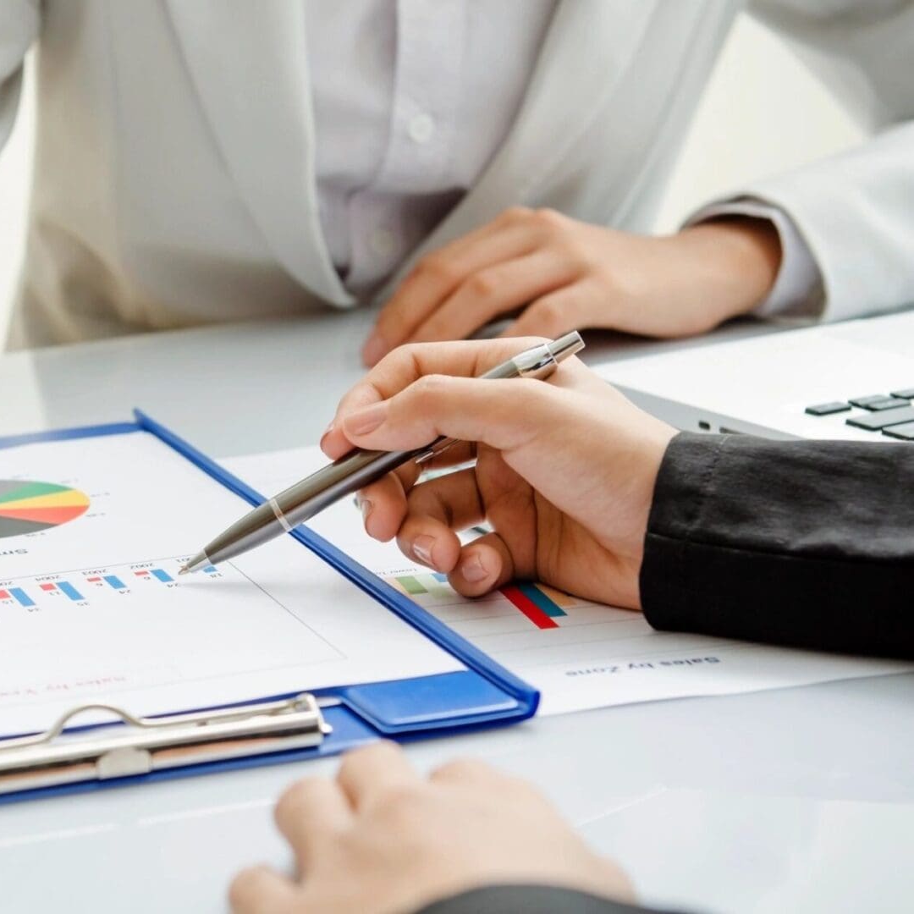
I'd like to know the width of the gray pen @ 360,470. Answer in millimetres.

11 mm or so.

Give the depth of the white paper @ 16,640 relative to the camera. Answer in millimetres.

I'd estimate 621 mm.

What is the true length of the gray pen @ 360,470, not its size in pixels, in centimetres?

Best guess, 13.7 cm.

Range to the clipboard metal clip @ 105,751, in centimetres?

It's about 55.8 cm away.

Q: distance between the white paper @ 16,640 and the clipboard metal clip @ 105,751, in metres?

About 0.072 m, straight-line.

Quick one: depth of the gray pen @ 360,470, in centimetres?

The gray pen @ 360,470 sits about 67.2 cm away.

